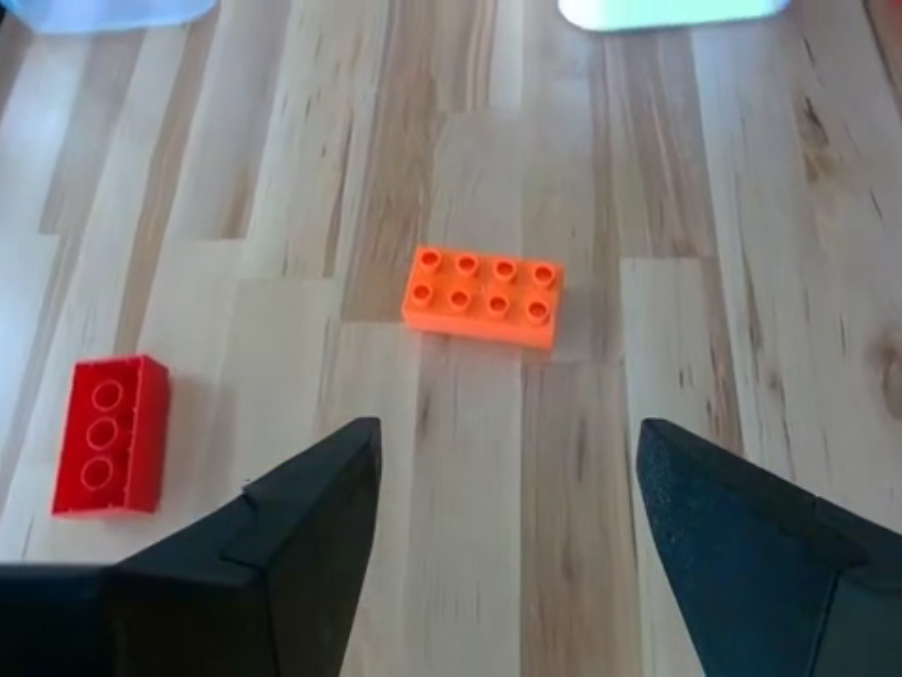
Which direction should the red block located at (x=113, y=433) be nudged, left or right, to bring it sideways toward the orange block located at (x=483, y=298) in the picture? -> Right
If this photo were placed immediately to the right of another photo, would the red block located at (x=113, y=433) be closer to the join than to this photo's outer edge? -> Yes
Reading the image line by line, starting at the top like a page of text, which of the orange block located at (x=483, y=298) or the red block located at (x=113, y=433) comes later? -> The red block
